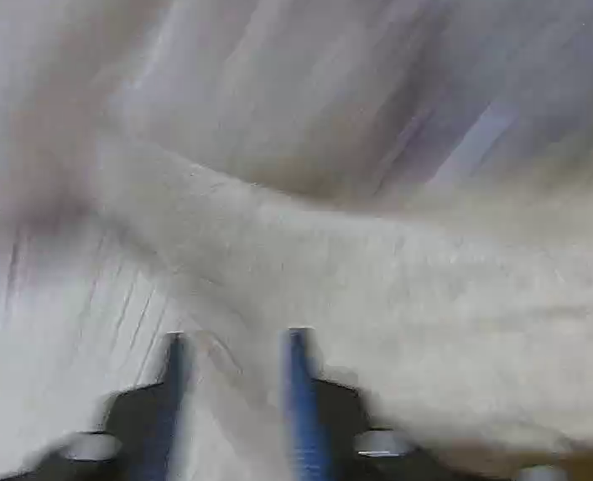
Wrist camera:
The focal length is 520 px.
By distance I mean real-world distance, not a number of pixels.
I'm wondering how far the spot at (434,3) is from the spot at (304,193). A rough figure will do. Don't use digits.
five inches
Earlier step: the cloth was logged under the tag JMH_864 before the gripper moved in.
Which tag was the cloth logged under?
JMH_864
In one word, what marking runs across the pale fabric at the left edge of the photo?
Lines
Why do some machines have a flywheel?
A flywheel stores energy as it spins, which helps keep the machine's speed steady.
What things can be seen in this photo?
Pale cream and greyish fabric, with two dark gripper fingers with blue on them at the bottom.
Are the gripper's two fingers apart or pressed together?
Apart
